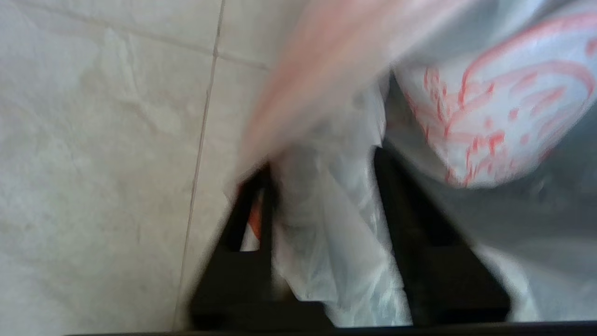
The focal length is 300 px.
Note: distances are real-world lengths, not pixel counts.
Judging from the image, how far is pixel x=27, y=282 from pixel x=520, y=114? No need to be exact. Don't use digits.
Six hundred twenty-seven millimetres

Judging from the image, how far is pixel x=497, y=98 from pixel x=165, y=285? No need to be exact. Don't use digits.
Five hundred thirteen millimetres

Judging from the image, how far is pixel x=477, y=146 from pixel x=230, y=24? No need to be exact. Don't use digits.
Two hundred seventy-six millimetres

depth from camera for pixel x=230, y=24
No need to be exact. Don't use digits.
Three hundred twenty-seven millimetres

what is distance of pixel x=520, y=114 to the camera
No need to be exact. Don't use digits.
One hundred forty-seven millimetres

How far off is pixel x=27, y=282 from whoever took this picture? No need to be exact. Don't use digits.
Four hundred fifty-five millimetres

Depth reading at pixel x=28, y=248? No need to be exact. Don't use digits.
Four hundred thirty millimetres

